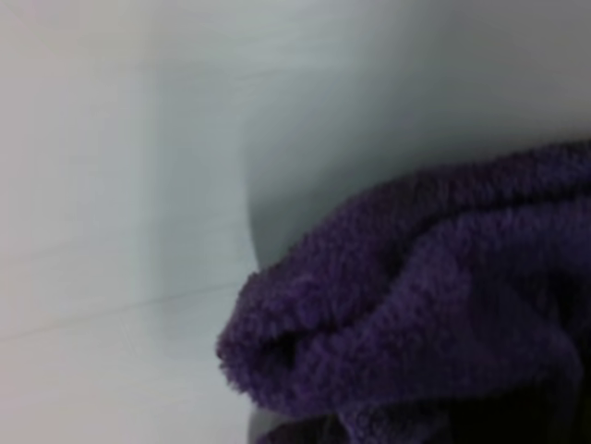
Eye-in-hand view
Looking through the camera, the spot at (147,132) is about 108 millimetres away.
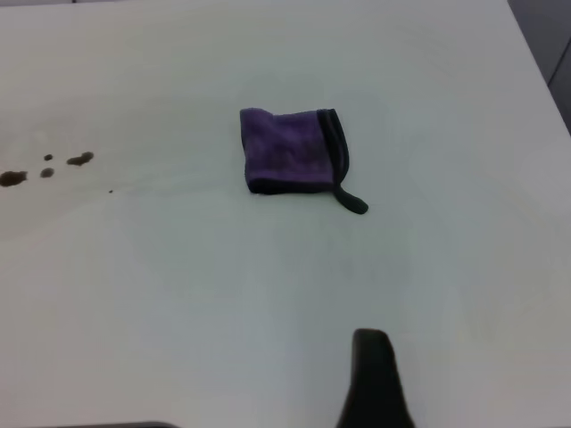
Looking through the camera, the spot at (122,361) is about 485 millimetres away.
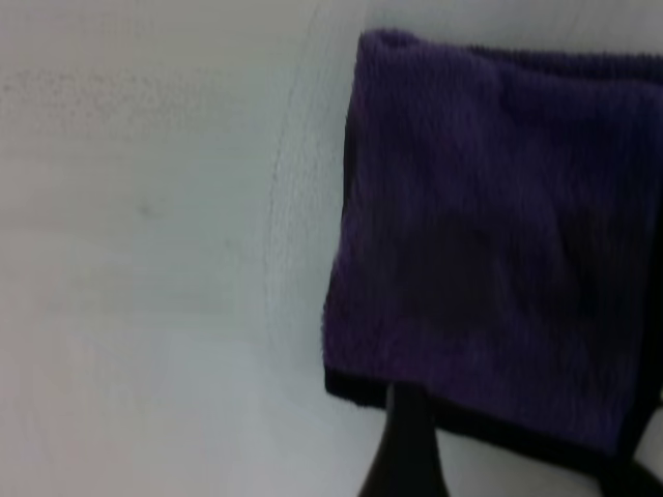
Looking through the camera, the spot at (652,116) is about 186 millimetres away.
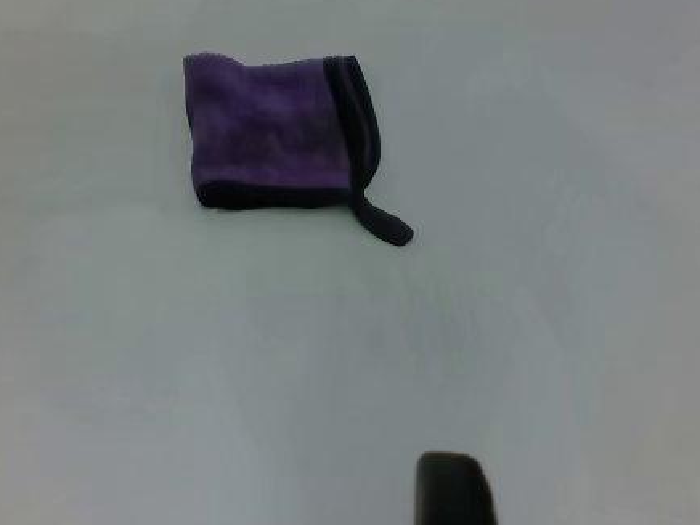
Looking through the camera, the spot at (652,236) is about 582 millimetres away.
